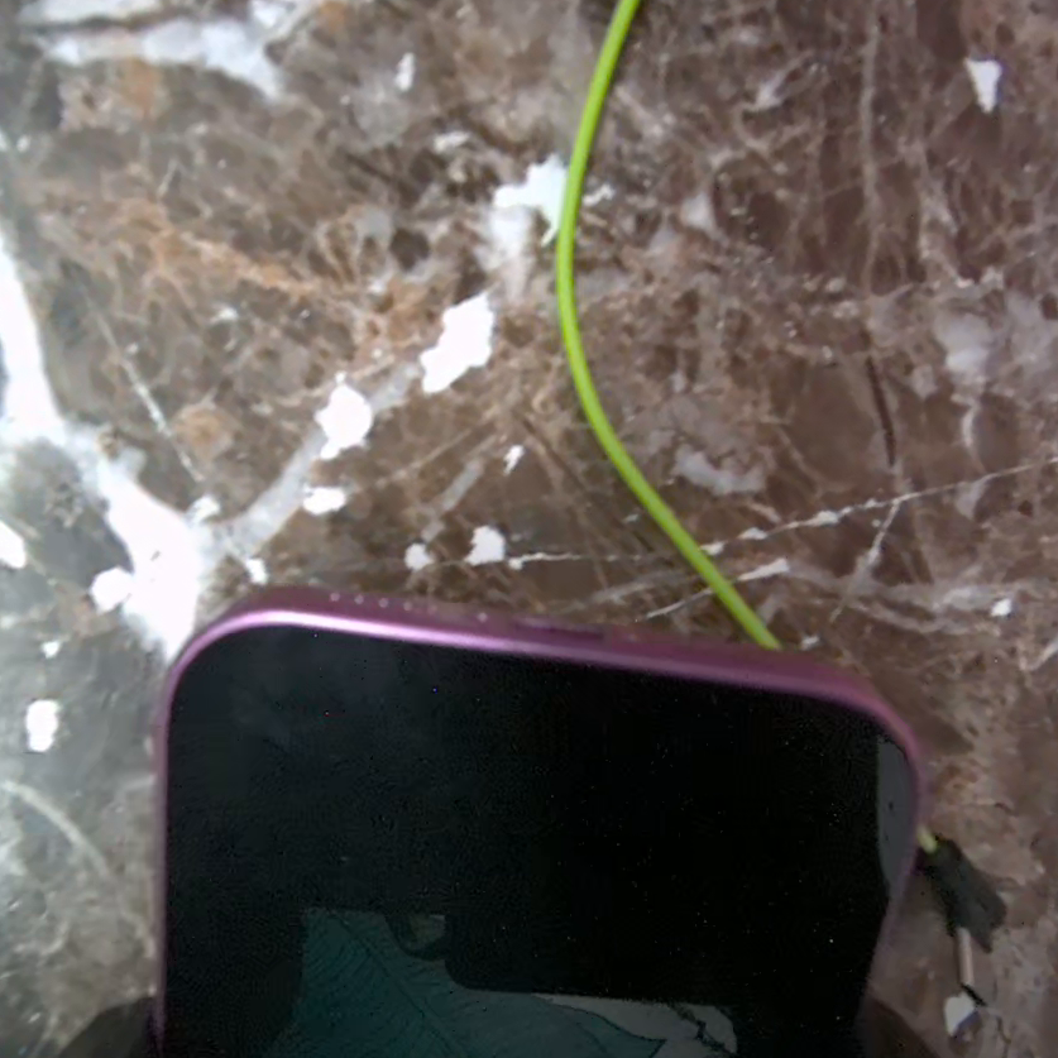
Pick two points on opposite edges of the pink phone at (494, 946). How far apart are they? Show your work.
Real size ≈ 7.1 cm
Edge pixels: (164, 945), (875, 948)
Size in pixels = √((875 − 164)² + (948 − 945)²) = 711 px
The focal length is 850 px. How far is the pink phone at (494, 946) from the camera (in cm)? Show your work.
Depth = focal length × real size / size in pixels = 850 × 7.1 / 711 = 8.5 cm
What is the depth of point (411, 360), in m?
0.125
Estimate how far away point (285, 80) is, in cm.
11.9
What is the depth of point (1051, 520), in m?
0.149
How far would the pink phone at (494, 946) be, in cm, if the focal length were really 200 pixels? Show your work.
Depth = focal length × real size / size in pixels = 200 × 7.1 / 711 = 2.0 cm
